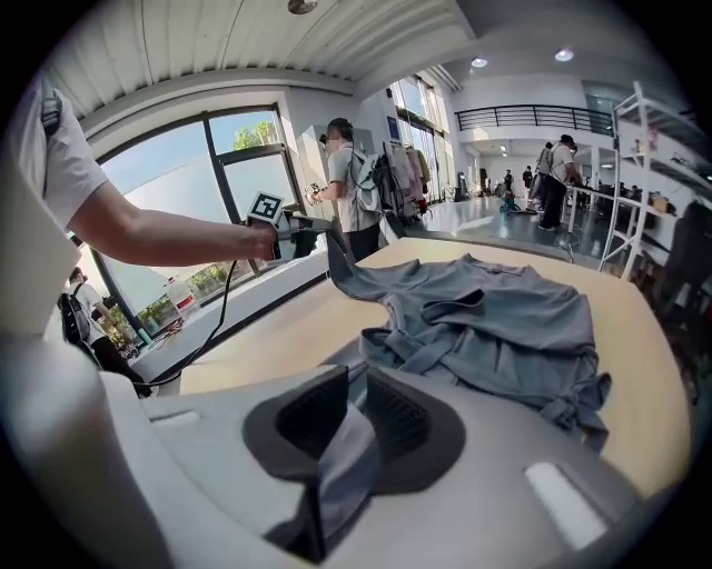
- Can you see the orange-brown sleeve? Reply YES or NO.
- NO
- Does the photo show a sleeve? Reply YES or NO.
- YES
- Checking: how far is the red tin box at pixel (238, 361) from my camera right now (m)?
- I can't tell, because I don't see any red tin box.
- Are the camera and the spot at (505, 350) more than 0.11 meters apart? Reply YES or NO.
- YES
- Between the spot at (207, 328) and the spot at (211, 328), how far is it (m)?
- Best guess: 0.05 meters.
